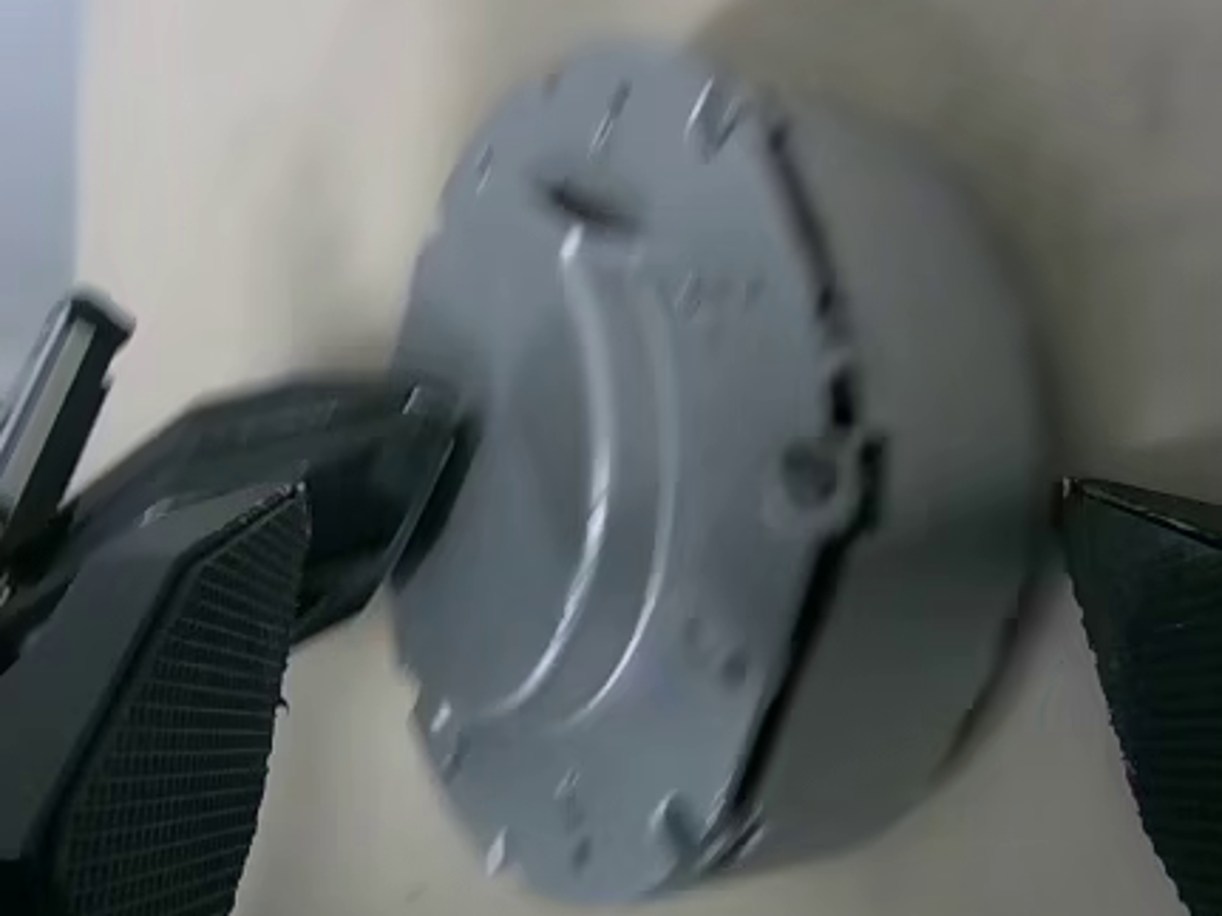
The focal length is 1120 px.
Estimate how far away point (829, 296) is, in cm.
8.6
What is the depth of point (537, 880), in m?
0.110
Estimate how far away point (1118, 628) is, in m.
0.086
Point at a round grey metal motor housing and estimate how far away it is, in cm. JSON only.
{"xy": [707, 611], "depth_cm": 9.1}
